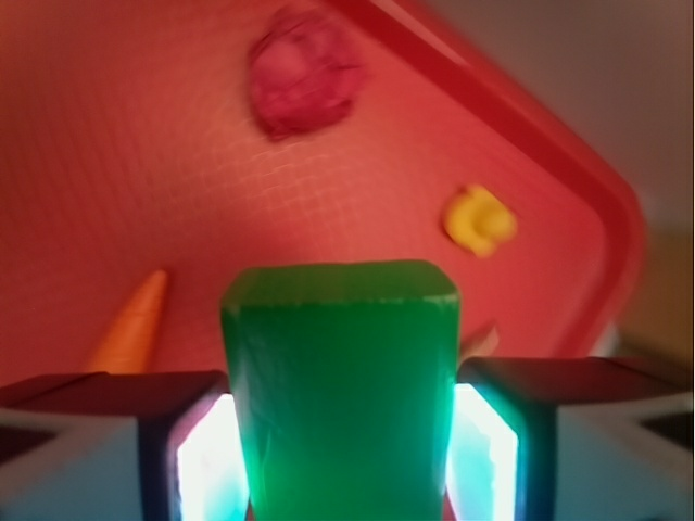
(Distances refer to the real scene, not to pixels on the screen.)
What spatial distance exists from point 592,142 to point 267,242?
195mm

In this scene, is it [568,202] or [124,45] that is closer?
[124,45]

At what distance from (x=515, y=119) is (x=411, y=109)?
0.058 metres

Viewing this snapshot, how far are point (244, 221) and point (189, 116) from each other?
55 mm

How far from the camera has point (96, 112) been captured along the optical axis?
0.512 ft

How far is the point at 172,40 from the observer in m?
0.155

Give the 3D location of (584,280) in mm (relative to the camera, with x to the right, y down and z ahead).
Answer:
(170, 10, 230)

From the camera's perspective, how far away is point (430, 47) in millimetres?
168

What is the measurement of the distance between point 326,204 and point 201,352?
0.103 m

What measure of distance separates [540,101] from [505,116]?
2.2cm

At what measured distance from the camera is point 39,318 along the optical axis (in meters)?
0.170

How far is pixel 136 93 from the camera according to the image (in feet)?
0.517

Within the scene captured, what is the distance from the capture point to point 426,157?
0.191 meters

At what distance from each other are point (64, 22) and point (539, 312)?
0.996 ft

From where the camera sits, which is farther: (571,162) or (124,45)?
(571,162)

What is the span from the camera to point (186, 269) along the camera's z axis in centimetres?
18.0

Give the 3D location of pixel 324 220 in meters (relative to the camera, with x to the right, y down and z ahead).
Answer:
(-0.003, -0.023, 0.188)

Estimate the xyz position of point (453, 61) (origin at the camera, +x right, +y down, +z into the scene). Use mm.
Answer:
(61, -101, 171)

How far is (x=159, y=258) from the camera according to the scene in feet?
0.578

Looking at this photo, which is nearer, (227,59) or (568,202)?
(227,59)

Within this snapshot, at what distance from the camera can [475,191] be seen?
191 millimetres
